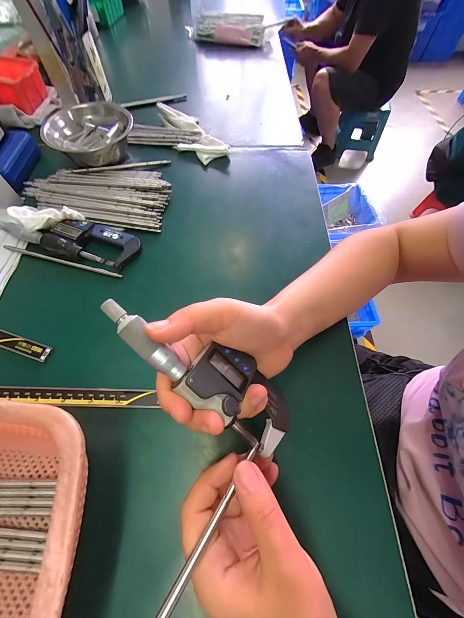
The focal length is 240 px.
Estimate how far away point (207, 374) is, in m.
0.159
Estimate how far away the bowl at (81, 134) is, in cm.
37.0
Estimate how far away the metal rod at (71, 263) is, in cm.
30.1
